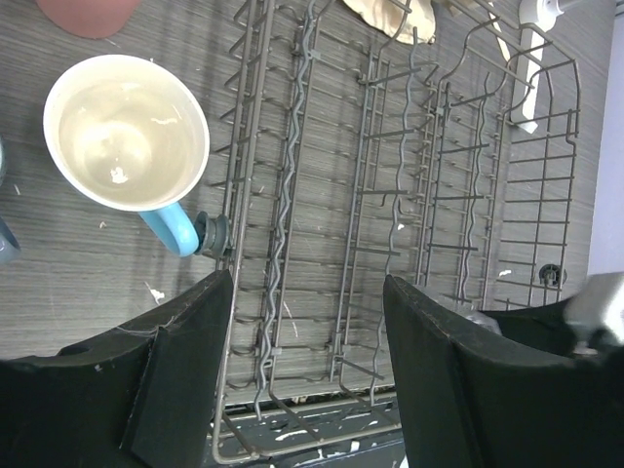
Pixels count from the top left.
- is the glossy blue mug located at (x=150, y=160) on the right or left of the robot hand in this shot?
- Left
- Which vertical direction in the frame gets the pink mug located at (x=85, y=19) over to the glossy blue mug located at (x=150, y=160)?
- Down
- Which way along the left-right axis of the frame is the hand from the pink mug located at (x=85, y=19)?
- Right
- Is 20 cm of forward travel too little to carry the fingertips to the point where they line up with the glossy blue mug located at (x=150, y=160)? (yes/no)
- No
